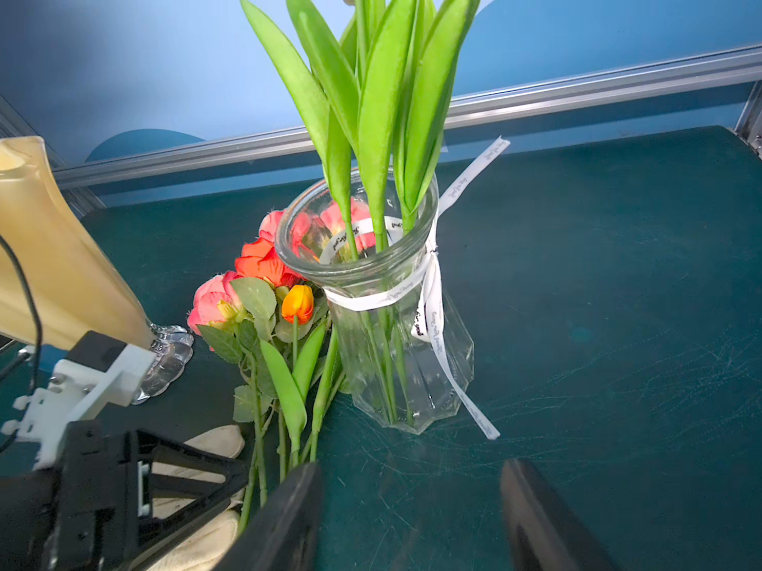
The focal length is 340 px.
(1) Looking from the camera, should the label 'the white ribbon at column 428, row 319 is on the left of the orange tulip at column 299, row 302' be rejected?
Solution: Yes.
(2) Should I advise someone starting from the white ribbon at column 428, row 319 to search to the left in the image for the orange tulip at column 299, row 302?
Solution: Yes.
